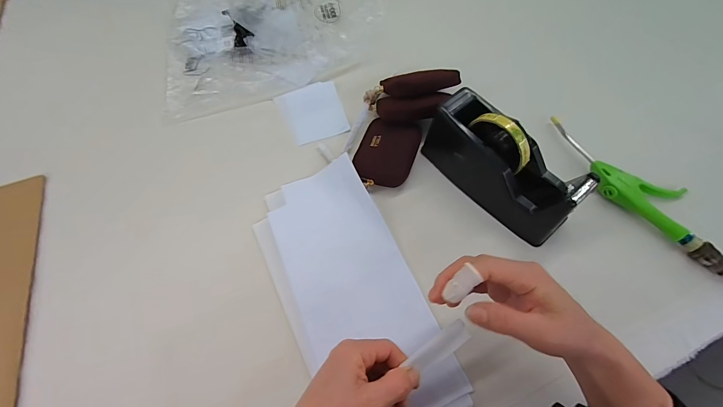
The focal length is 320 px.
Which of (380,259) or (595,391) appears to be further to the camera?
(380,259)

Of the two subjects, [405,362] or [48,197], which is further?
[48,197]

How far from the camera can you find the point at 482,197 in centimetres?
41.4

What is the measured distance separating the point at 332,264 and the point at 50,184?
43.1cm

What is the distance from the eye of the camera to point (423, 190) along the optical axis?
0.44m

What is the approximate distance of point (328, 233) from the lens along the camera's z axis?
1.330 feet

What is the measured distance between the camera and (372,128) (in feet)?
1.54

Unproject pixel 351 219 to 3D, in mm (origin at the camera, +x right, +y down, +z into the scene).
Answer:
(-13, 20, 410)

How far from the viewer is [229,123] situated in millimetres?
519

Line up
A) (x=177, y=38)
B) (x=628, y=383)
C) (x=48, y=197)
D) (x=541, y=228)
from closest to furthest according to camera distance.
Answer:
(x=628, y=383), (x=541, y=228), (x=48, y=197), (x=177, y=38)

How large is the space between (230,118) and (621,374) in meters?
0.57

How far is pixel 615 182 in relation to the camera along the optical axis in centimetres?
40.7

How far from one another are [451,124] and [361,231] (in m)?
0.17

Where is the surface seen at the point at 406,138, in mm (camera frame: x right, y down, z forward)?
(63, -91, 443)

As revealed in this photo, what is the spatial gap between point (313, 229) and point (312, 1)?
48.2 centimetres

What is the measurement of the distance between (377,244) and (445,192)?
0.12 m

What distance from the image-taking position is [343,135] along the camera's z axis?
18.75 inches

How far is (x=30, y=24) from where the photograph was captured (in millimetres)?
626

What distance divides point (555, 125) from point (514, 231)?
0.614ft

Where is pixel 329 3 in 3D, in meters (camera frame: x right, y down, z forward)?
(-0.062, -0.389, 0.616)

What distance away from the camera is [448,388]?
1.083 ft

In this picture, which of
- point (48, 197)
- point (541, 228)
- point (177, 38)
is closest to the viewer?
point (541, 228)

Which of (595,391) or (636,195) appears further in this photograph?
(636,195)
